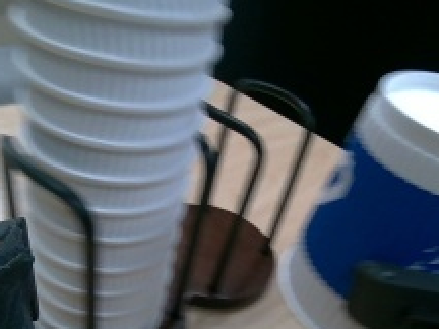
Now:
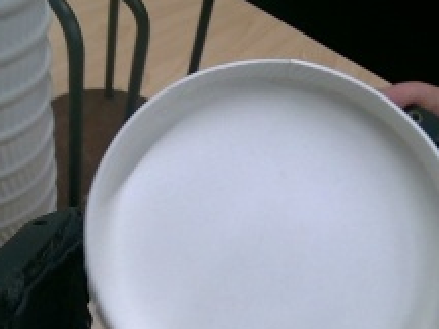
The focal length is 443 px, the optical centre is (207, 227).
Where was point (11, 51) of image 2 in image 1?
[173, 173]
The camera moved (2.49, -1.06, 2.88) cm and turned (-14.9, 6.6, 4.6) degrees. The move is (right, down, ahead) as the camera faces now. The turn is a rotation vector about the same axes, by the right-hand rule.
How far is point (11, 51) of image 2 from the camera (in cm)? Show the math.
In image 1: (173, 173)
Lens distortion: small
With the camera's turn undone = (173, 173) rotated by (14.9, -6.6, -4.6) degrees = (107, 53)
Shift in x = 107 - 11 = 96 px
Pixels from centre = 107 - 207 = -100 px
Depth = (focal length * move right - pixels from centre * move ahead) / shift = (443 * 2.49 - (-100) * 2.88) / 96 = (1103.07 - (-288)) / 96 = 1391.07 / 96 = 14.5 cm
